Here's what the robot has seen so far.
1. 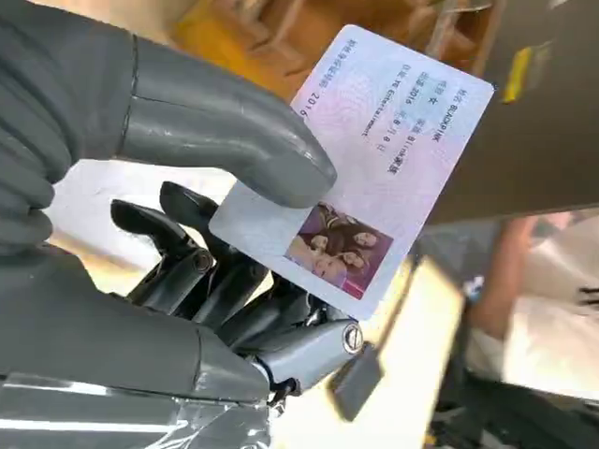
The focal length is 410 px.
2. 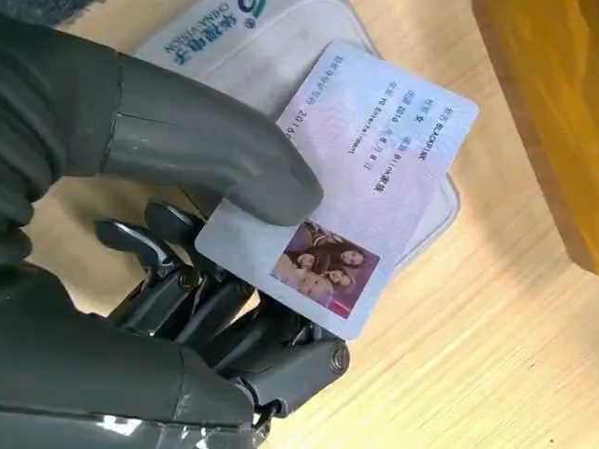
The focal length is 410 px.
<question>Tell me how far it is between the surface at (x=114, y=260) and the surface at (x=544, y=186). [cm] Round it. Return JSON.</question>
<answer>{"estimate_cm": 22}</answer>
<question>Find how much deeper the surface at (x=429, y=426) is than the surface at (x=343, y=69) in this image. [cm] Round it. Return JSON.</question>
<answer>{"estimate_cm": 7}</answer>
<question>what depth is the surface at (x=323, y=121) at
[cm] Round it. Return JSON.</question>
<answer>{"estimate_cm": 15}</answer>
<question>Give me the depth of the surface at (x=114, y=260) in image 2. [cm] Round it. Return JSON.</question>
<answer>{"estimate_cm": 19}</answer>
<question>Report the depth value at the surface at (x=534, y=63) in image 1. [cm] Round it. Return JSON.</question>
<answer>{"estimate_cm": 43}</answer>
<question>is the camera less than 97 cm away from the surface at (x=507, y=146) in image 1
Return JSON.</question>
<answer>{"estimate": true}</answer>
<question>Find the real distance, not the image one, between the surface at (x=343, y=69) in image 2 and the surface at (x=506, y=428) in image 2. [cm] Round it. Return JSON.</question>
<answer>{"estimate_cm": 23}</answer>
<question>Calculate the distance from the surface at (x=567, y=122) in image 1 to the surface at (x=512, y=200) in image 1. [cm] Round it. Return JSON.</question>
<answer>{"estimate_cm": 8}</answer>
